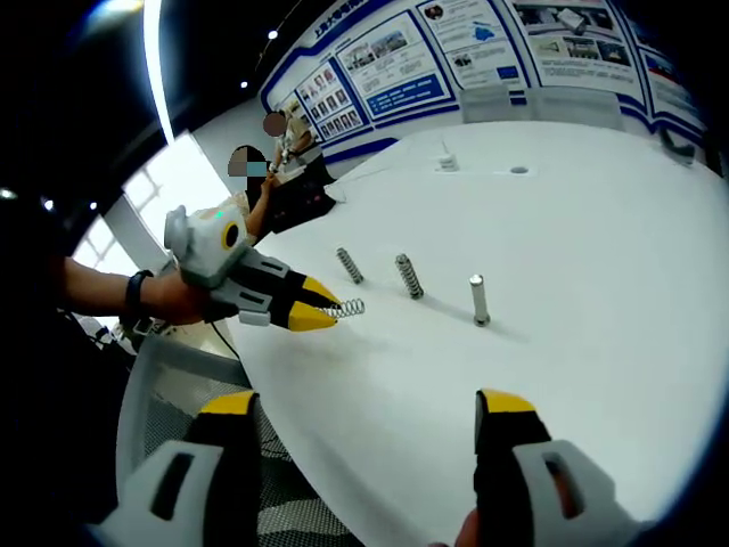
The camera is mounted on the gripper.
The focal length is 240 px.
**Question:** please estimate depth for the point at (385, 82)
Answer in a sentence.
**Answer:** The distance from the camera to the point at (385, 82) is 190.4 centimetres.

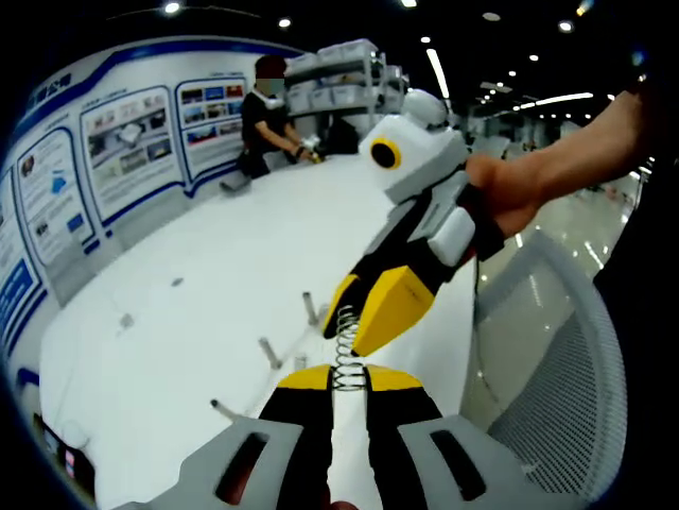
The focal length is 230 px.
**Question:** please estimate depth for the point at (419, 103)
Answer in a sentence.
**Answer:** The distance from the camera to the point at (419, 103) is 13.5 centimetres.

